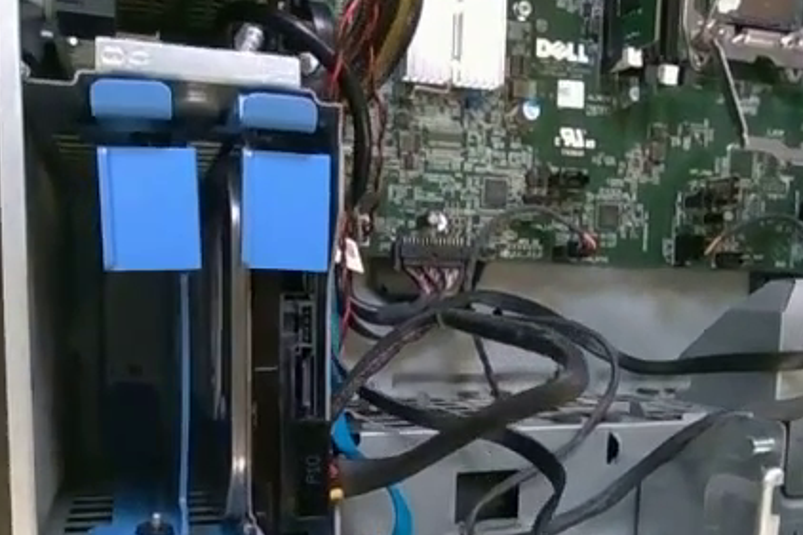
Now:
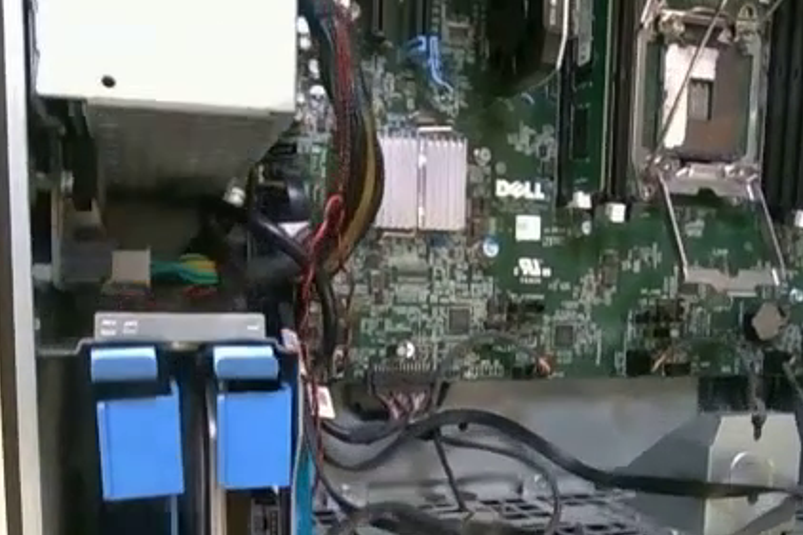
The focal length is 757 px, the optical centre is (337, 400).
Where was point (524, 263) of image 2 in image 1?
[566, 133]
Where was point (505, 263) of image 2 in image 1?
[545, 132]
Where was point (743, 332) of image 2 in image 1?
[800, 221]
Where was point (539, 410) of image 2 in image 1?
[579, 301]
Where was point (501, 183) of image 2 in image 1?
[542, 43]
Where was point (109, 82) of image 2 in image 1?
out of view
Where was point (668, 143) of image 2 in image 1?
[722, 8]
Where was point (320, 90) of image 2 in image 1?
out of view
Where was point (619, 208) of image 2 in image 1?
[672, 70]
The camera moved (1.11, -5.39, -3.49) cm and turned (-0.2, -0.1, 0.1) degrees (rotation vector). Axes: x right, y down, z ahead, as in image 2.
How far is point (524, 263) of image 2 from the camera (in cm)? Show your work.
In image 1: (566, 133)
Lens distortion: small
With the camera's turn undone = (566, 133) rotated by (0.2, 0.1, -0.1) degrees = (567, 129)
Shift in y = 129 − 263 = -134 px
Pixels from centre = 129 − 400 = -271 px
Depth = (focal length × move down − pixels from centre × move ahead) / shift = (757 × (-5.39) − (-271) × (-3.49)) / (-134) = (-4080.23 − 945.79) / (-134) = -5026.02 / (-134) = 37.5 cm
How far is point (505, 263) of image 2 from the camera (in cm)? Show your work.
In image 1: (545, 132)
Lens distortion: small
With the camera's turn undone = (545, 132) rotated by (0.2, 0.1, -0.1) degrees = (546, 129)
Shift in y = 129 − 263 = -134 px
Pixels from centre = 129 − 400 = -271 px
Depth = (focal length × move down − pixels from centre × move ahead) / shift = (757 × (-5.39) − (-271) × (-3.49)) / (-134) = (-4080.23 − 945.79) / (-134) = -5026.02 / (-134) = 37.5 cm
